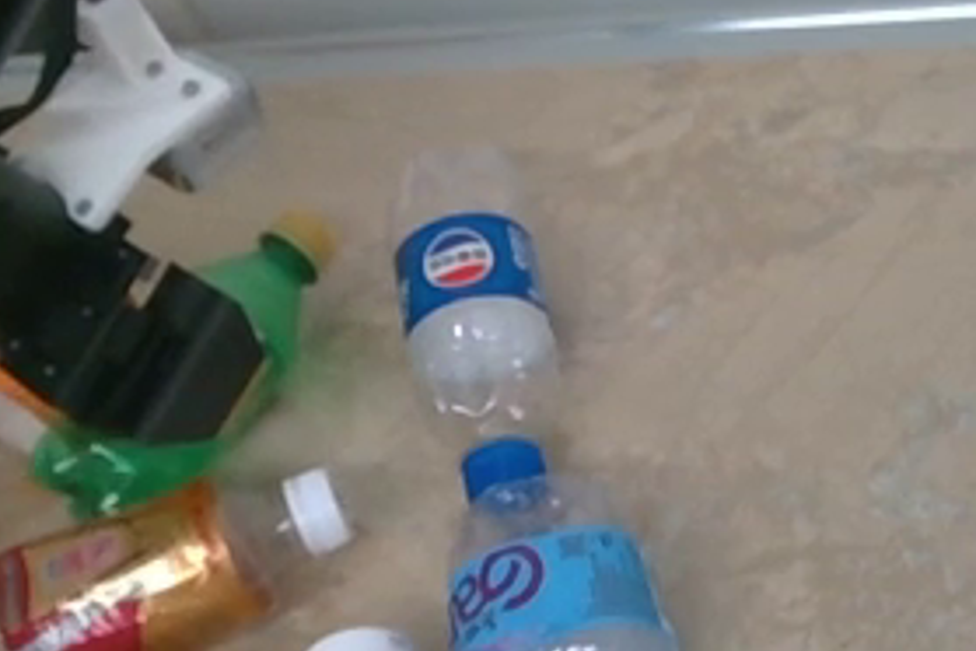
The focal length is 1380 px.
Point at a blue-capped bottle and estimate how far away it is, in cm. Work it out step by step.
Position in the image: (481, 334)
Edges: (405, 306), (539, 284)
Size in the image = √((539 − 405)² + (306 − 284)²) = 136 px
True size ≈ 5.2 cm
Depth = focal length × true size / size in the image = 1380 × 5.2 / 136 = 52.8 cm
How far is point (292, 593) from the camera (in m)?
0.531
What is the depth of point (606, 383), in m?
0.538
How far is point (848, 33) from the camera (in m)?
0.621
